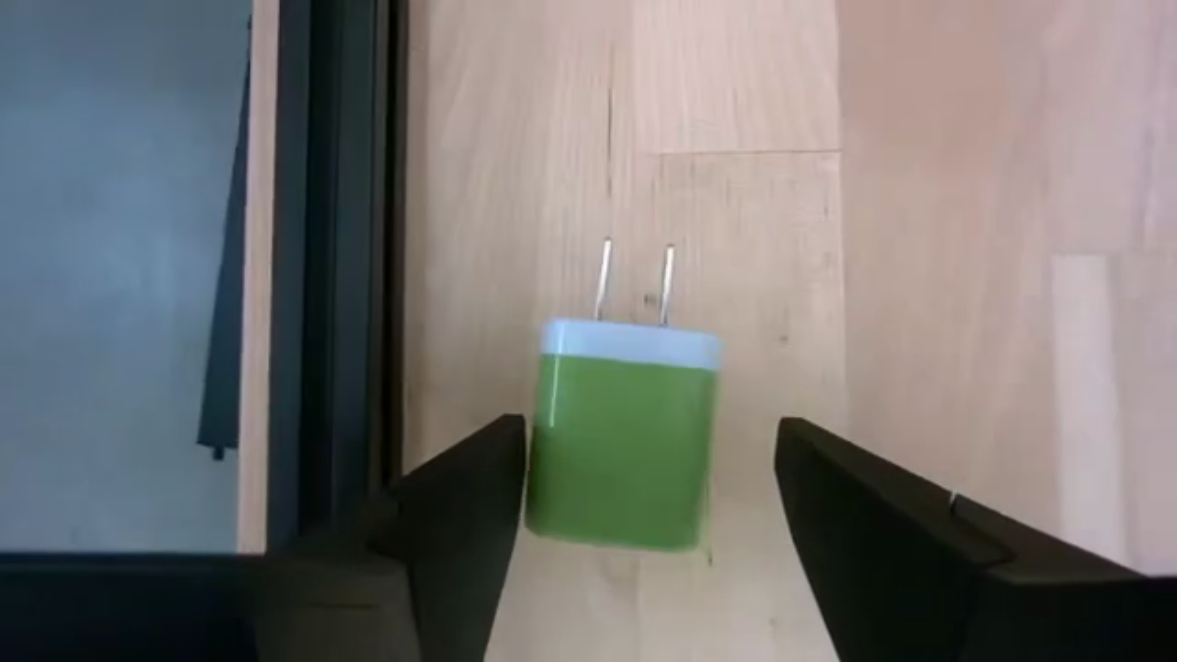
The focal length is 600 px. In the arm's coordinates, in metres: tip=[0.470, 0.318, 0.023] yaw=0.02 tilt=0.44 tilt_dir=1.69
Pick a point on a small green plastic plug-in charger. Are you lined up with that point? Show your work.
Small green plastic plug-in charger: pixel (622, 436)
Where the gripper would land: (649, 441)
Gap right in the picture ≈ -0.005 m
Gap up in the picture ≈ 0.001 m
Picture right, in the arm's axes = (cos(yaw), sin(yaw)) = (cos(0.02), sin(0.02)) = (1.000, 0.020)
Picture up, in the arm's axes = (-sin(yaw), cos(yaw)) = (-0.020, 1.000)
Move = gap right · picture right + gap up · picture up = -0.005 · (1.000, 0.020) + 0.001 · (-0.020, 1.000) = (-0.005, 0.001) m
Goal = tip + move = (0.470, 0.318) + (-0.005, 0.001) = (0.465, 0.319) m
Distance to move = √((-0.005)² + 0.001²) = 0.005 m
Lined up (within 0.02 m)? 0.005 < 0.02, so yes
